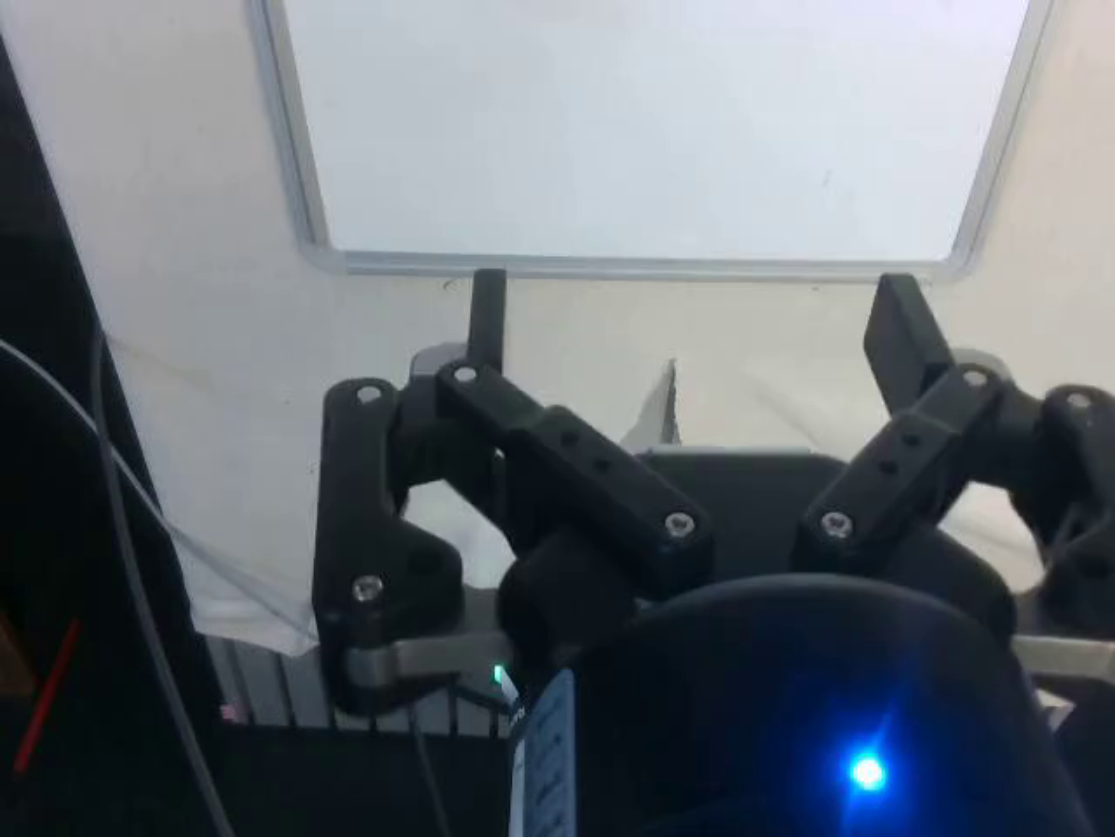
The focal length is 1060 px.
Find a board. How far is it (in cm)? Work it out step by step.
Pixel: (662, 124)
Edges: (279, 140), (1007, 140)
Size in pixels = 1007 - 279 = 728 px
Real size ≈ 39.0 cm
Distance = focal length × real size / size in pixels = 1060 × 39.0 / 728 = 56.8 cm
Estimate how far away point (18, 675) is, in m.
1.02
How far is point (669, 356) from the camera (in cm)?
67.8
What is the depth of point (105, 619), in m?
0.98
